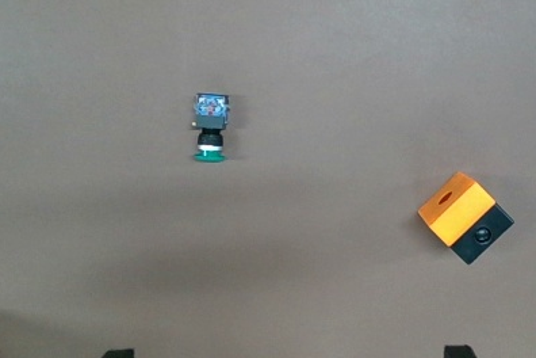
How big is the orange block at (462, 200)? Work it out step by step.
Real span: about 7.1 cm
Edges: (433, 230), (479, 184)
Span in pixels = sqrt((479 - 433)^2 + (230 - 184)^2) = 65 px
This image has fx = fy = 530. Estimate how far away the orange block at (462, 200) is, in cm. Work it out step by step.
Distance from the camera = focal length * real span / span in pixels = 530 * 7.1 / 65 = 57.9 cm
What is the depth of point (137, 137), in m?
0.632
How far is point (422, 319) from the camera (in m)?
0.670
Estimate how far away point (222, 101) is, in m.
0.600
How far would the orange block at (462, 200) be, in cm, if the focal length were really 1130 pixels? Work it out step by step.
Distance from the camera = focal length * real span / span in pixels = 1130 * 7.1 / 65 = 123.4 cm
